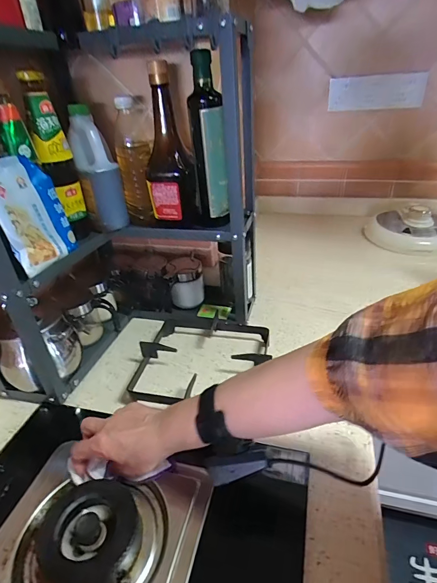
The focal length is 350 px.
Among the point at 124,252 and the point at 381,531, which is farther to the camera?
the point at 124,252

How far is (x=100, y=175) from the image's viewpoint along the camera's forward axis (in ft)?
2.140

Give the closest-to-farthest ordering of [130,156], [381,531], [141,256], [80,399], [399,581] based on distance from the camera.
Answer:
[381,531]
[80,399]
[130,156]
[141,256]
[399,581]

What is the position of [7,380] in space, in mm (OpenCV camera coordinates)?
(-339, 143, 567)

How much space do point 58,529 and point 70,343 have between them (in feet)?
0.979

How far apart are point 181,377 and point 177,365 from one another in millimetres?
32

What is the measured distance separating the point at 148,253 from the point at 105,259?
0.100 meters

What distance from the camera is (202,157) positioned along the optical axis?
641mm

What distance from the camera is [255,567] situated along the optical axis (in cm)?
53.2

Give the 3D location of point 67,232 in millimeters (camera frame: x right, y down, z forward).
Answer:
(-247, -97, 576)

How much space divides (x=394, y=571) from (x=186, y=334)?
0.969 m

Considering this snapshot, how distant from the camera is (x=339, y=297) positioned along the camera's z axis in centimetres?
78.0

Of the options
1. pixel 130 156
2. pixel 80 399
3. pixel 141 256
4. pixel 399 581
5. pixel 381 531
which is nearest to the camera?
pixel 381 531

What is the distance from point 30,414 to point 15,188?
35.0 centimetres

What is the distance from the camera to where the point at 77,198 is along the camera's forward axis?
0.649 m

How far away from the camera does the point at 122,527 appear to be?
0.382 metres

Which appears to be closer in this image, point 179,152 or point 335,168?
point 179,152

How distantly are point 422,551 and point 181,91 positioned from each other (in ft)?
4.519

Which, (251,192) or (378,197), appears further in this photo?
(378,197)

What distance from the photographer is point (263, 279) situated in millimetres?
871

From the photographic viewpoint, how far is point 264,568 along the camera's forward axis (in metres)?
0.532

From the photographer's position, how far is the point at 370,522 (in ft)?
1.313

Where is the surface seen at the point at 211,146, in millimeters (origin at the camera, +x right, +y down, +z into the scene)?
(-13, -256, 623)
